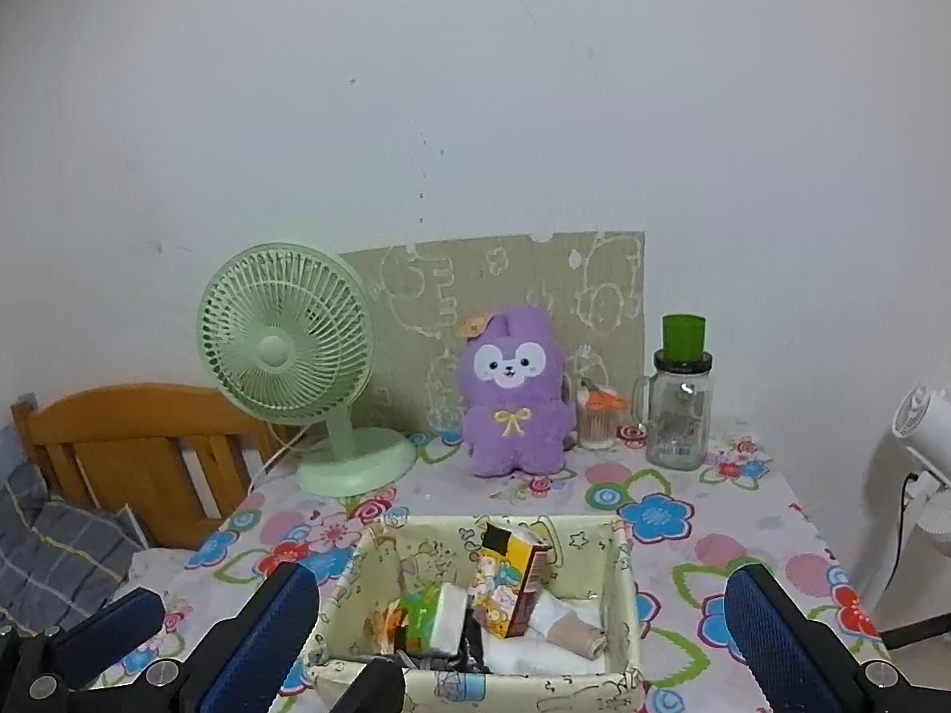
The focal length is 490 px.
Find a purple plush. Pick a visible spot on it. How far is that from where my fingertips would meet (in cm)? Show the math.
Where the fingertips would meet: at (524, 562), depth ~ 12.9 cm
Purple plush: at (516, 399), depth ~ 59.4 cm
Ahead = object depth - fingertip depth = 59.4 - 12.9 = 46.5 cm
Right of the fingertips ~ -0.5 cm
Down from the fingertips ~ -7.0 cm
Total distance = sqrt(ahead**2 + right**2 + down**2) = sqrt(46.5**2 + (-0.5)**2 + (-7.0)**2) = 47.0 cm
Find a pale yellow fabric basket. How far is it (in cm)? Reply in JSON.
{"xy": [525, 710], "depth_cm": 23.7}
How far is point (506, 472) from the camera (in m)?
0.612
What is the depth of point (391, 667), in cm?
11.2
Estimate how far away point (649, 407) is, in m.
0.606
